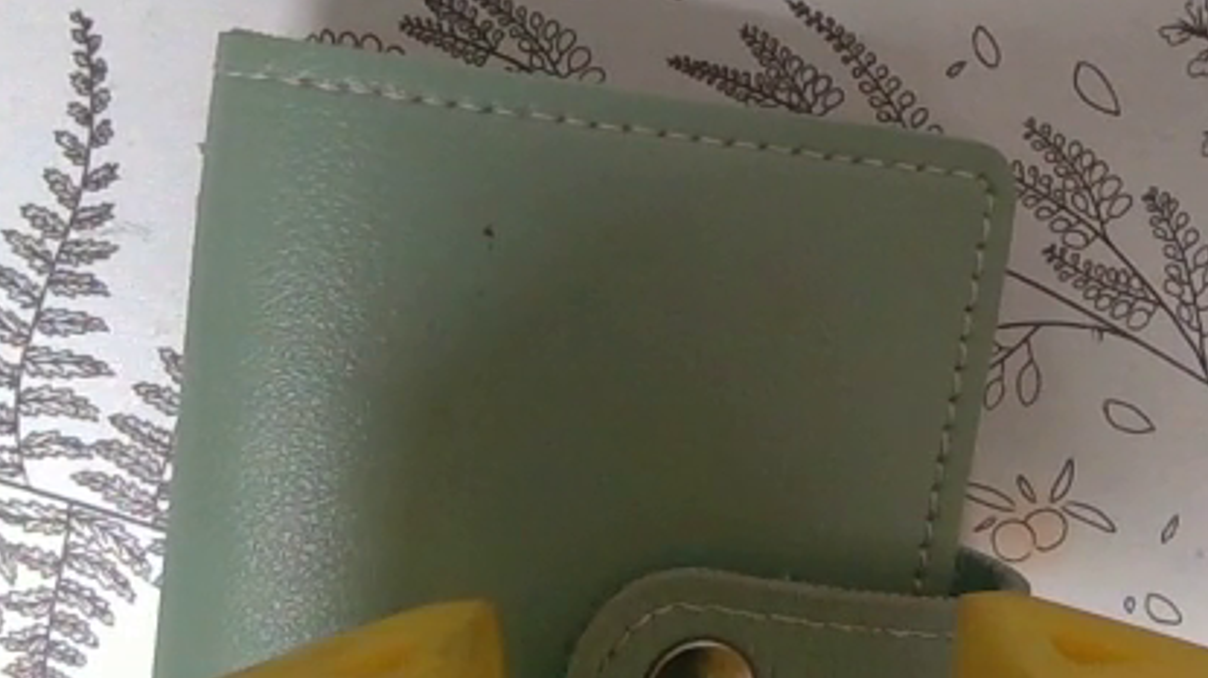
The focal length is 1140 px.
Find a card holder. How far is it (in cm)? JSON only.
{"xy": [563, 350], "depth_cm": 9.7}
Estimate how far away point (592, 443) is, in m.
0.098
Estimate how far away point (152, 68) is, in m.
0.113
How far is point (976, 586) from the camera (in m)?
0.111
